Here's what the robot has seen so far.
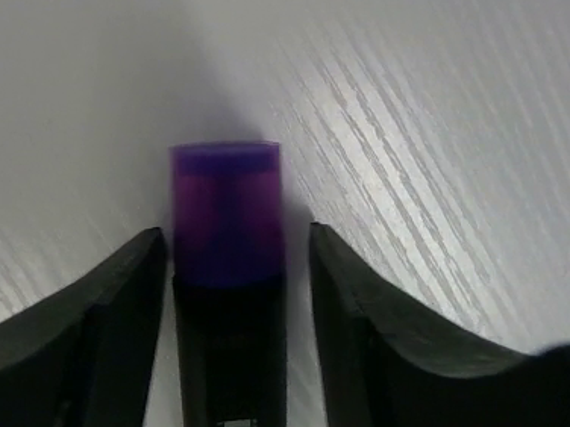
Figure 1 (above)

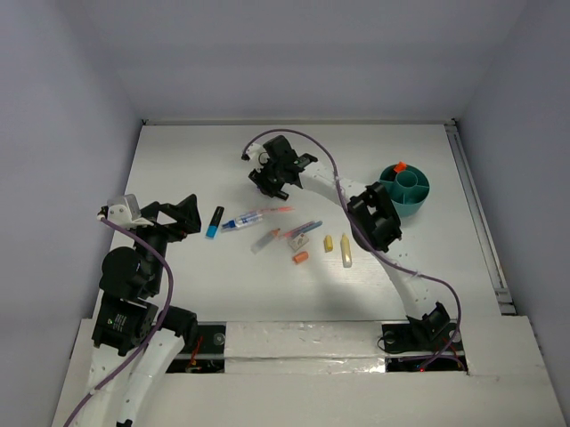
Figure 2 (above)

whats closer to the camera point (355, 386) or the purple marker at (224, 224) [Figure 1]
point (355, 386)
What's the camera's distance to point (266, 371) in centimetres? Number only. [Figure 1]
13.9
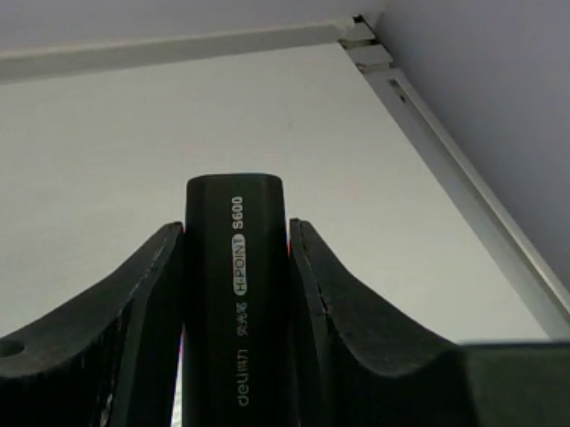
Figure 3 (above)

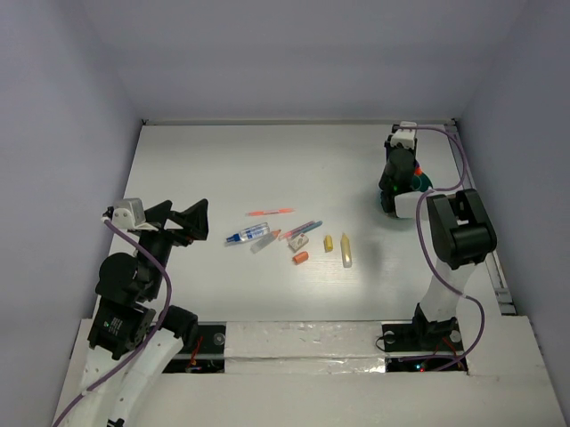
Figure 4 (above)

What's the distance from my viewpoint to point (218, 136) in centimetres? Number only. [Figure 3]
37.6
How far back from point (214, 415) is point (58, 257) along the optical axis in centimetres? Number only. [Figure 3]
17.8
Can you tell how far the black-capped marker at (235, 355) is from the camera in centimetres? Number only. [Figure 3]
12.4
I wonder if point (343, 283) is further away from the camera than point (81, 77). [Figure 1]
no
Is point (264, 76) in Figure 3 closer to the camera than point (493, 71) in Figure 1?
no
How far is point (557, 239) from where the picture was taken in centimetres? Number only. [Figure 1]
16.3
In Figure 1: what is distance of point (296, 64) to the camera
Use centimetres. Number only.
14.5
